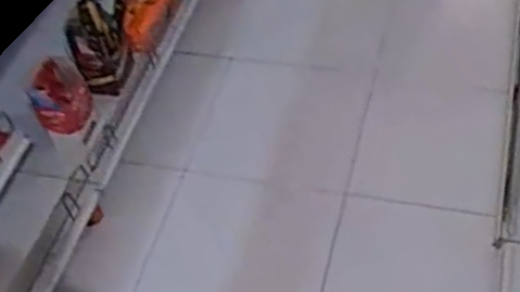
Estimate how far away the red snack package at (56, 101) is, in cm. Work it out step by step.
Edge pixels: (61, 57), (61, 135)
Physical span ≈ 16.7 cm
Apparent span = 135 - 57 = 78 px
Focal length ≈ 730 px
Distance from the camera = focal length * physical span / apparent span = 730 * 16.7 / 78 = 156.3 cm
